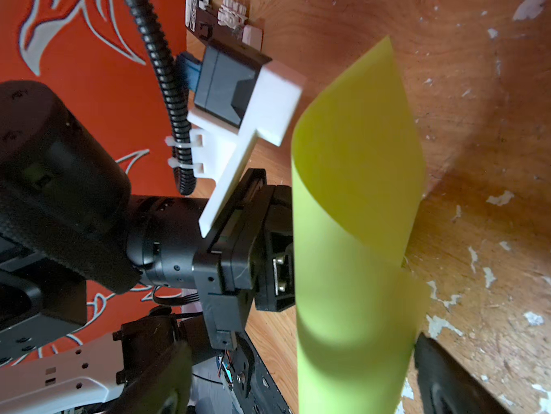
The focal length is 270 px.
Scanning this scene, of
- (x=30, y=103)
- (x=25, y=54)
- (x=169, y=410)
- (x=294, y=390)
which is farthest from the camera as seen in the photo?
(x=25, y=54)

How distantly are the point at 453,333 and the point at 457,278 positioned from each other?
0.095 ft

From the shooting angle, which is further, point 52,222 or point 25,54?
point 25,54

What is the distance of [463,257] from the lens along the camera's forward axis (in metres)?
0.133

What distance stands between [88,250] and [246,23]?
0.281 meters

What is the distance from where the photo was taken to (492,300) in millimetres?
123

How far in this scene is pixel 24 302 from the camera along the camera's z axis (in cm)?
17.7

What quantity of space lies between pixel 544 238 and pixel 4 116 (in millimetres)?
239

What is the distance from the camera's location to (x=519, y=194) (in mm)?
110

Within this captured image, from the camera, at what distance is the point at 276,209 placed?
0.163m

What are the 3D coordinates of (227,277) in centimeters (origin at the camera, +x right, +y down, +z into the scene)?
(-2.2, 3.1, 13.6)

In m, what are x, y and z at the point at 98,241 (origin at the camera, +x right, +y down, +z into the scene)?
(-0.096, 0.017, 0.162)

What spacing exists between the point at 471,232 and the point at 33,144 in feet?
0.678

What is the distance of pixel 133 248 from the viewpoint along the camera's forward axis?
17.4cm

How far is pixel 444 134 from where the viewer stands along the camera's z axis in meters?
0.136

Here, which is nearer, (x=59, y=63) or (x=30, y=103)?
(x=30, y=103)

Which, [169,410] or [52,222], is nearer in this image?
[169,410]

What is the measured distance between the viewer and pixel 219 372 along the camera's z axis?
46.5 centimetres

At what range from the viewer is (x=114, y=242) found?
0.170 meters

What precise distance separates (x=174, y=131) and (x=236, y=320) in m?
0.096

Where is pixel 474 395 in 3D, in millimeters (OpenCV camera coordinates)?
(49, 43, 63)

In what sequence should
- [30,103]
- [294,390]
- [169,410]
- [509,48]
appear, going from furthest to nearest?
[294,390]
[30,103]
[509,48]
[169,410]

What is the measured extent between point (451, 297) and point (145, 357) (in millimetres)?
376
